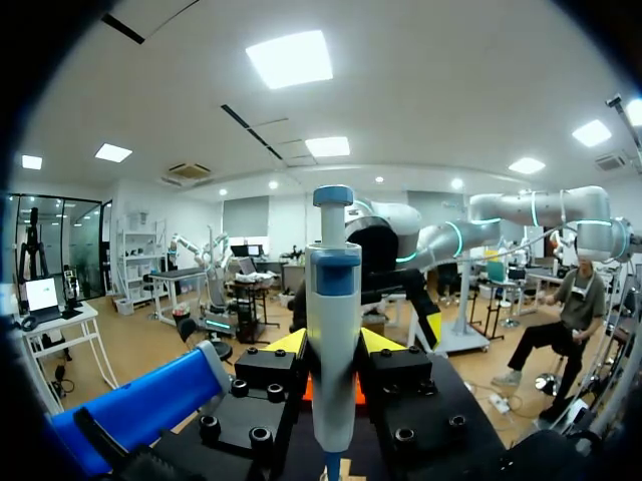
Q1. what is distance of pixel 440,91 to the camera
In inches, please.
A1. 56.4 inches, roughly.

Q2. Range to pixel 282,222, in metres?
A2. It's roughly 5.609 metres from the lens.

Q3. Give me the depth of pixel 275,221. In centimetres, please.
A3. Maybe 563.7 centimetres.

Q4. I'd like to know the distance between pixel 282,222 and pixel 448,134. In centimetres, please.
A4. Best guess: 451.6 centimetres.

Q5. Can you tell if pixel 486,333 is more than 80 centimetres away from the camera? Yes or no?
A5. Yes

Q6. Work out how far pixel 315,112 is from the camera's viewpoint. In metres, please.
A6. Maybe 2.030 metres.

